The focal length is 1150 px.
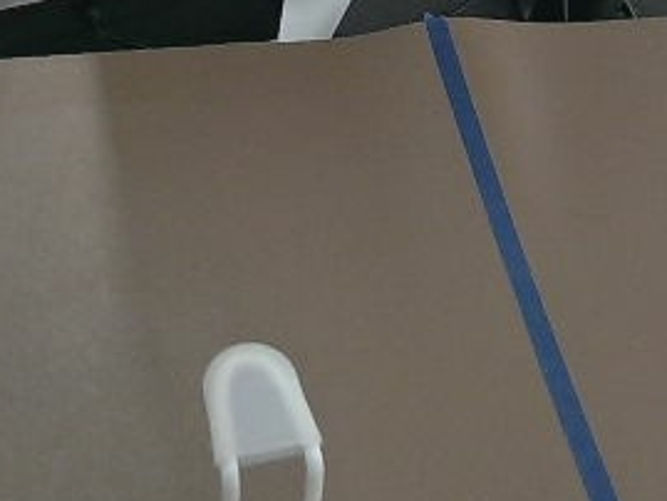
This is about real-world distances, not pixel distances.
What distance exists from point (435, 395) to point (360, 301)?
4.5 cm

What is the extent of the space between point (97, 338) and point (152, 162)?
3.20 inches

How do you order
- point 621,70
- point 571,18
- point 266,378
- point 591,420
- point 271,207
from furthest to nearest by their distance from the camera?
point 571,18 > point 621,70 > point 271,207 > point 591,420 > point 266,378

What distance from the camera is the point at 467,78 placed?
0.50 meters

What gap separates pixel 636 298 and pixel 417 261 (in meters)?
0.09

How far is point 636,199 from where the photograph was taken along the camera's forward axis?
0.48 metres

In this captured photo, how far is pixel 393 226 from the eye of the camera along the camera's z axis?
45.2cm

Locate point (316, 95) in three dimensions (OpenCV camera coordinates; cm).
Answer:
(-0.7, -6.6, 48.5)

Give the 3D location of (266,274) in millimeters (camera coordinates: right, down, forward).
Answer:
(-25, 9, 432)

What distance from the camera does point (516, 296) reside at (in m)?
0.44

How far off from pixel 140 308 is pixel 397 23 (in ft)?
0.86

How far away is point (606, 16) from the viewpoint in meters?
0.64

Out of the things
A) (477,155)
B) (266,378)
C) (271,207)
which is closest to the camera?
(266,378)

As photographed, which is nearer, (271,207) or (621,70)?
(271,207)

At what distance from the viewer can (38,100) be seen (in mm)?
461

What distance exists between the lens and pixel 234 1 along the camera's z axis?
1.970ft

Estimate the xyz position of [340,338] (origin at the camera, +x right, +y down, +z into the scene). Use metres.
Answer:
(0.003, 0.032, 0.421)

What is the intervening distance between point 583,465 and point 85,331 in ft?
0.59

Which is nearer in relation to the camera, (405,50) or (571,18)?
(405,50)

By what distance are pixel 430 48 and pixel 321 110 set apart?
6.3 centimetres

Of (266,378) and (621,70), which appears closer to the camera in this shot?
(266,378)

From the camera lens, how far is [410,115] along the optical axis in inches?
19.14

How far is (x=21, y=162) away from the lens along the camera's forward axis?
0.44m
